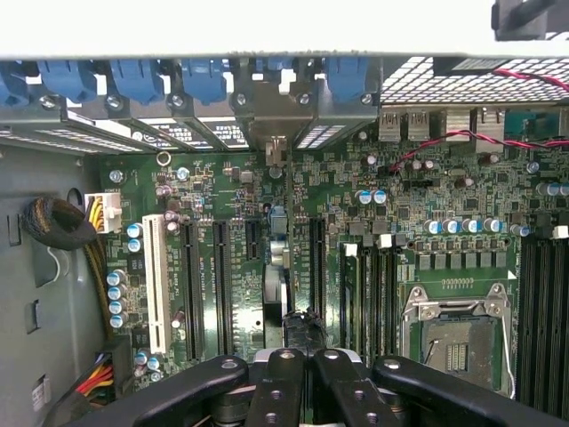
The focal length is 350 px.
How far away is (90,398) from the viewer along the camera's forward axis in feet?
0.622

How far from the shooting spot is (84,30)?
0.230ft

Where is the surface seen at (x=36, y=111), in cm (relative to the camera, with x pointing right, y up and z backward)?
(-7.8, 3.3, -10.9)

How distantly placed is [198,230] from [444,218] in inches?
6.31

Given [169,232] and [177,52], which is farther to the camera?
[169,232]

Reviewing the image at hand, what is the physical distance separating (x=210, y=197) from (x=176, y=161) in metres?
0.030

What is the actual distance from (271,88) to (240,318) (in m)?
0.160

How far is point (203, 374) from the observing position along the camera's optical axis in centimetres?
9.4

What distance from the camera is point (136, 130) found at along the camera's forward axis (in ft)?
0.444

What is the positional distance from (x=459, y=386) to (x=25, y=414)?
184mm

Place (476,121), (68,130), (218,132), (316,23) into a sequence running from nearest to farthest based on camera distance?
(316,23), (68,130), (218,132), (476,121)

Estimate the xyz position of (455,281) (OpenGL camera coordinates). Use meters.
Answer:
(0.116, -0.043, -0.234)

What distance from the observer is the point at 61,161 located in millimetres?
190

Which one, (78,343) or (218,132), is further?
(78,343)

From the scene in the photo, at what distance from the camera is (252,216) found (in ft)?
0.737

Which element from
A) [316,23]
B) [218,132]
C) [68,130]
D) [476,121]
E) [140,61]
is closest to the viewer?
[316,23]

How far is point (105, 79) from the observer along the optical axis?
10.8 cm

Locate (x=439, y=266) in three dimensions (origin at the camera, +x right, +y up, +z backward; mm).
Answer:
(104, -32, -232)

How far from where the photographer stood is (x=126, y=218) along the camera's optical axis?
0.220 m

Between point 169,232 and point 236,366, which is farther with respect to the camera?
point 169,232

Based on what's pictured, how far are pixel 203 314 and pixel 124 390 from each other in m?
0.065

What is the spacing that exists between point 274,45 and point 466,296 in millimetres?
224

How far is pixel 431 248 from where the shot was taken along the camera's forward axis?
0.231 metres
